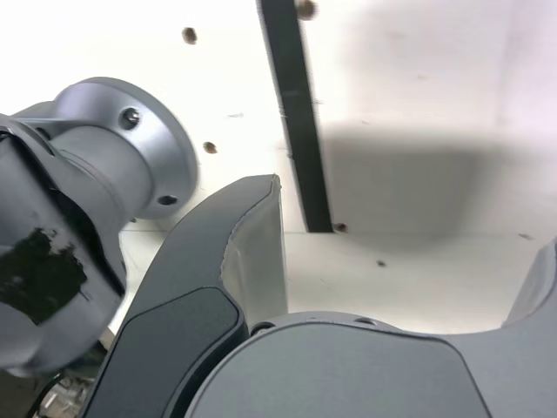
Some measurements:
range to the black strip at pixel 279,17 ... 16.5 cm
